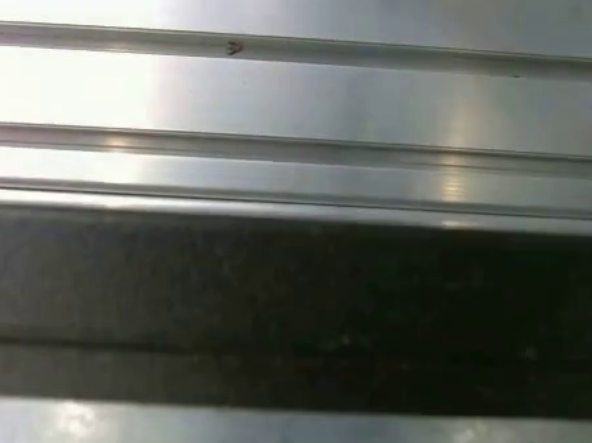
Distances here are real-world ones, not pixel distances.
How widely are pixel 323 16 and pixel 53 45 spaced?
0.355 feet

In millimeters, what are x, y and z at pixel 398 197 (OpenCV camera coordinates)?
(42, -10, 217)

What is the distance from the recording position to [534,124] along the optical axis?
0.217 m

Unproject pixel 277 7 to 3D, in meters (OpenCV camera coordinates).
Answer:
(-0.007, -0.086, 0.210)

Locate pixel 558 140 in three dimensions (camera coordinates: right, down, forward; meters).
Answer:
(0.106, -0.033, 0.217)

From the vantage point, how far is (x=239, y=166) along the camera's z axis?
21.2 cm

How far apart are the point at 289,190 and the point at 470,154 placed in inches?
2.97

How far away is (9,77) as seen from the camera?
0.658ft

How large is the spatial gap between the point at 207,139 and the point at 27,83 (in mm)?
74

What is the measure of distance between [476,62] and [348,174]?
68mm

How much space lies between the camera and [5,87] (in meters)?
0.200

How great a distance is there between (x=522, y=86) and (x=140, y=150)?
0.514 feet

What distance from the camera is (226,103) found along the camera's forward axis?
0.681 ft

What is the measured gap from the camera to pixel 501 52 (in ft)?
0.706

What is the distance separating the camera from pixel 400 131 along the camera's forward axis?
8.37 inches

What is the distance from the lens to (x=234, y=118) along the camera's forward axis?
0.207 m

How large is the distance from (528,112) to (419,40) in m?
0.053

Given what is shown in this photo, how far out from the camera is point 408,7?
0.213m
